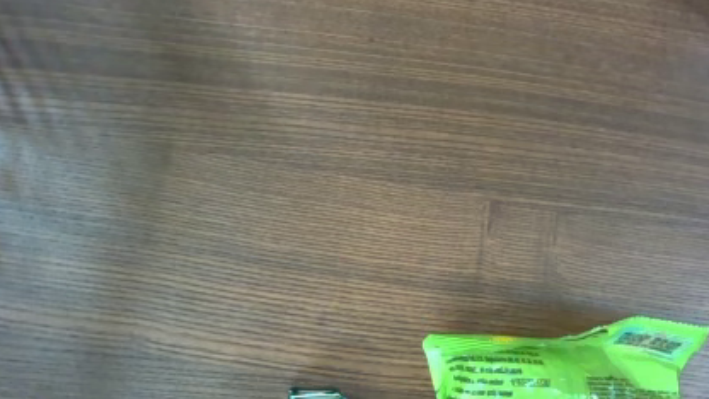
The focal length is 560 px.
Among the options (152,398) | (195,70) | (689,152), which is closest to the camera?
(152,398)

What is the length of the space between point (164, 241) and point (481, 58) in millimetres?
191

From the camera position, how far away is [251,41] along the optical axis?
29.0 centimetres

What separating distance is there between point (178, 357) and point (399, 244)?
0.395 ft

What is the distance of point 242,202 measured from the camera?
273 mm

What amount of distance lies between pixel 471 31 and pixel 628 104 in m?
0.10

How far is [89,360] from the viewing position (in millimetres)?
250

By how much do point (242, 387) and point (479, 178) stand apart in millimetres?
159

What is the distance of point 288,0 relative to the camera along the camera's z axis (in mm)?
297

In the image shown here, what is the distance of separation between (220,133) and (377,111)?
0.08 metres

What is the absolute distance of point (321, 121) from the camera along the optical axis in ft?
0.94

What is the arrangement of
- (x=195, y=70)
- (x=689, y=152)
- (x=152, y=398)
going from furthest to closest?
(x=689, y=152)
(x=195, y=70)
(x=152, y=398)

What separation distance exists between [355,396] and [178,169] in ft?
0.46

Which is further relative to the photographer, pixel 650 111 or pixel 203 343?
pixel 650 111

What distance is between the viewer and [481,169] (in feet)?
0.96

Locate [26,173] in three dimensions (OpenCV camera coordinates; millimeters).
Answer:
(-158, -13, 263)

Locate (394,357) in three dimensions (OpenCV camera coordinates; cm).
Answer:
(1.9, 7.8, 26.8)

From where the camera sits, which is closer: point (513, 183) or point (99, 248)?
point (99, 248)

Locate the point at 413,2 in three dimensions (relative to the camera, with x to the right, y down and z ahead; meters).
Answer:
(0.031, -0.105, 0.306)

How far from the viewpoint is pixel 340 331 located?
10.52 inches

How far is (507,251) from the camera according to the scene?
0.29 meters

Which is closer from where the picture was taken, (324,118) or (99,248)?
(99,248)

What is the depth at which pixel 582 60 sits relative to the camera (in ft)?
1.02
